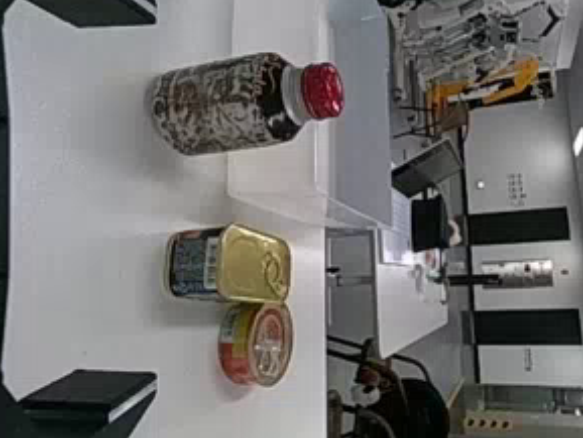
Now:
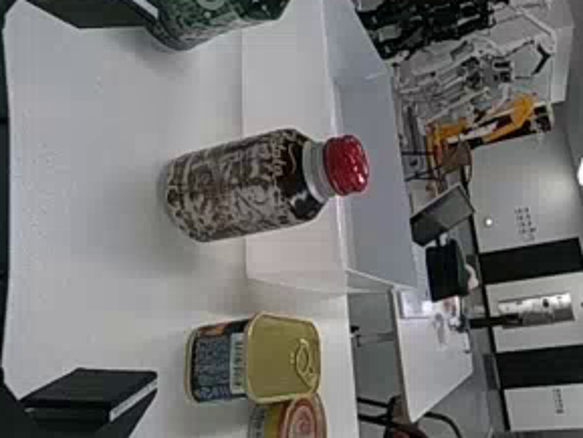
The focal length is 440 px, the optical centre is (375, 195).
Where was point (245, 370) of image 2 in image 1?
[218, 269]
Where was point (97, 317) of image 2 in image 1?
[86, 207]
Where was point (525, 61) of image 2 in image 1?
[533, 23]
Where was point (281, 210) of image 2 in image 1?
[259, 128]
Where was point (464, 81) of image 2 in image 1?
[470, 38]
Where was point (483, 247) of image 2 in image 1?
[472, 208]
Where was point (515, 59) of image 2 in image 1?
[523, 19]
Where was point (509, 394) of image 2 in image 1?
[482, 350]
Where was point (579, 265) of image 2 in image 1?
[564, 234]
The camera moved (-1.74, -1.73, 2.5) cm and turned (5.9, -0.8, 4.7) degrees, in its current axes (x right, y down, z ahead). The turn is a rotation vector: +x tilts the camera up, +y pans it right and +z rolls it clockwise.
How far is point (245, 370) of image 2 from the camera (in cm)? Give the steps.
Match in image 1: (218, 269)
Lens distortion: small
Corrected for the turn = (218, 269) rotated by (-5.9, 0.8, -4.7) degrees = (230, 329)
Shift in y = 329 - 370 = -41 px
Pixels from centre = 329 - 195 = 134 px
Depth = (focal length × move down - pixels from centre × move ahead) / shift = (440 × (-1.73) - 134 × 2.5) / (-41) = (-761.2 - 335) / (-41) = -1096.2 / (-41) = 26.7 cm
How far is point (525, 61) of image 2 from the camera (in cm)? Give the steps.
Match in image 1: (533, 23)
Lens distortion: small
Corrected for the turn = (533, 23) rotated by (-5.9, 0.8, -4.7) degrees = (522, 61)
Shift in x = 522 - 525 = -3 px, too small to triangulate
Depth by eye ≈ 418.5 cm
